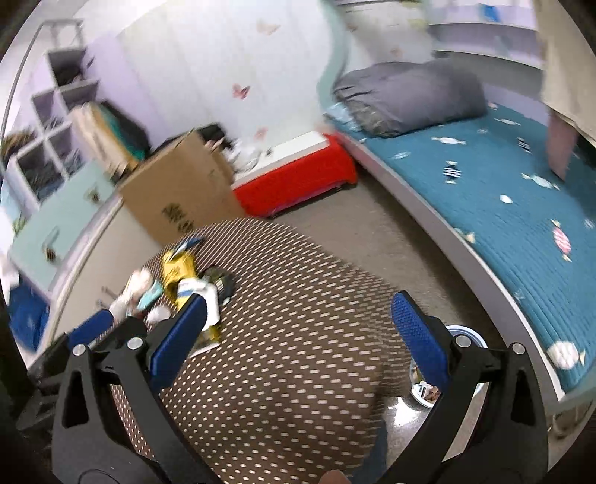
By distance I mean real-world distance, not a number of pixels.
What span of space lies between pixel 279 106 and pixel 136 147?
1.005 metres

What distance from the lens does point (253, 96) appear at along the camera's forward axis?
54.73 inches

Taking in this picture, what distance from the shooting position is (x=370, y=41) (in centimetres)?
121.4

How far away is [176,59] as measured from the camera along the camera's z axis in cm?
107.9

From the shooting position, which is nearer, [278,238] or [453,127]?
[278,238]

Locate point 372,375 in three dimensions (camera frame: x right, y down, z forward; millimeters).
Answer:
(65, 131, 168)

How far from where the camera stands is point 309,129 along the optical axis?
63.61 inches

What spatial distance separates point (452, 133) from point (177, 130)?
69.41 inches

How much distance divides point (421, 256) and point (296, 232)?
2.931 ft

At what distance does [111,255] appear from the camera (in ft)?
2.525

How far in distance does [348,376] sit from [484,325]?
2.852 ft

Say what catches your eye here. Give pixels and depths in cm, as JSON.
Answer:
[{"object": "shiny metal bin", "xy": [426, 391], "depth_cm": 53.6}, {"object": "table", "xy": [283, 372], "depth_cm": 19.8}]

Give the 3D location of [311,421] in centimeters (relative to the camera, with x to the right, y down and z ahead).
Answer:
(1.1, 17.2, 15.2)

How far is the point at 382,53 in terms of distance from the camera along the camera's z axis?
1.279 m

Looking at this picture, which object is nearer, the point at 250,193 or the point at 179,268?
the point at 179,268

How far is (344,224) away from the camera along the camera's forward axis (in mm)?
1365

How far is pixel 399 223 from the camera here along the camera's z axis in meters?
1.203

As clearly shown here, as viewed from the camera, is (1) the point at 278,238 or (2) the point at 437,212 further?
(2) the point at 437,212
